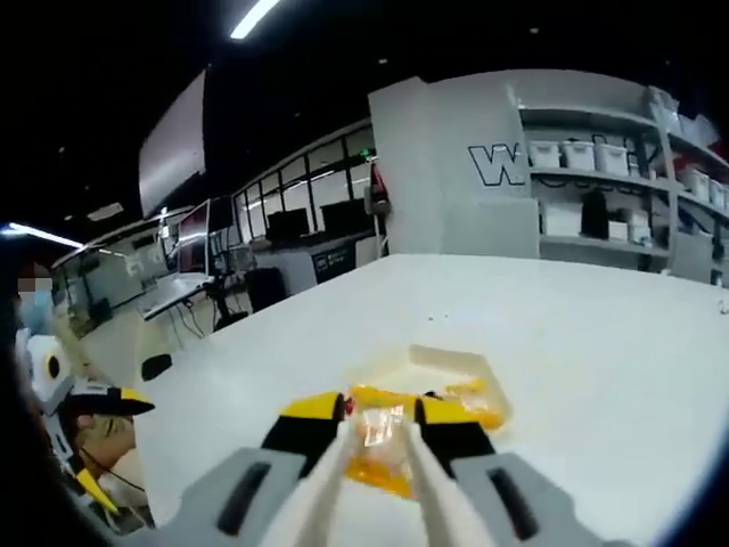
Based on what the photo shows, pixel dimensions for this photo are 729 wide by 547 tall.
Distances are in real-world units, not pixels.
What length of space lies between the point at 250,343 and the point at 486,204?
1043mm

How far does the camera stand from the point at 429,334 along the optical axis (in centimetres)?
43.6

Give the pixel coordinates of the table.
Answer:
(591, 341)

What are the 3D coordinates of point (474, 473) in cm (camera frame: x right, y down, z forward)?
(2.7, 5.1, 4.6)

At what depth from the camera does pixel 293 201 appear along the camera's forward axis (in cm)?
438.8

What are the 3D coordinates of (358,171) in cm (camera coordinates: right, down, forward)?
(-28.2, -176.4, 341.0)

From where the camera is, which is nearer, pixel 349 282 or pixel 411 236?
pixel 349 282

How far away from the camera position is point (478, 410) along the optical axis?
22.2cm

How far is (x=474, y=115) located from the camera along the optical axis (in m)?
1.907

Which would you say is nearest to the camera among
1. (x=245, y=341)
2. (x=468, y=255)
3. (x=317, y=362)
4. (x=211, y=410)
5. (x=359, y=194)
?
(x=211, y=410)

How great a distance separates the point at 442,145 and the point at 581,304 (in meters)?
2.385

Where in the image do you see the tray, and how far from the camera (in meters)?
(449,360), 0.318 meters

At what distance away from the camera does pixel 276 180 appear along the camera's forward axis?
176.12 inches

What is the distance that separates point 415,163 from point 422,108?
0.660 meters

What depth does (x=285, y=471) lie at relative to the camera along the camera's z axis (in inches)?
1.79

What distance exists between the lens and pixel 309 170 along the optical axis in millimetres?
3925

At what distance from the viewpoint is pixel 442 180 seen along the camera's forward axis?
2.367 m

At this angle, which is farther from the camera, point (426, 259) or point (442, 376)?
point (426, 259)

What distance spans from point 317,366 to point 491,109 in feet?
9.014
